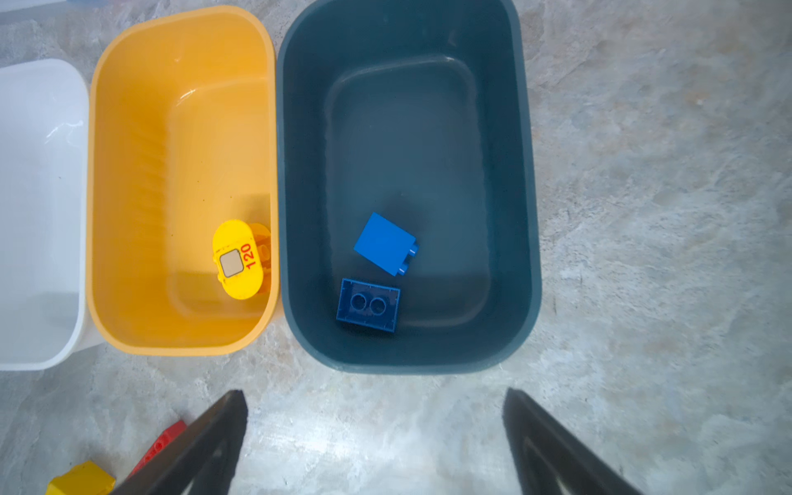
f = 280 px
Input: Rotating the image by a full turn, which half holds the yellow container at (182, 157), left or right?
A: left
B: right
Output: A
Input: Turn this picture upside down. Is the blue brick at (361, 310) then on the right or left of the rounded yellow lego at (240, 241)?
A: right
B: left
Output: B
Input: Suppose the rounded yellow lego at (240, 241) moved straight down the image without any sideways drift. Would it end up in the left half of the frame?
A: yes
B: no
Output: A
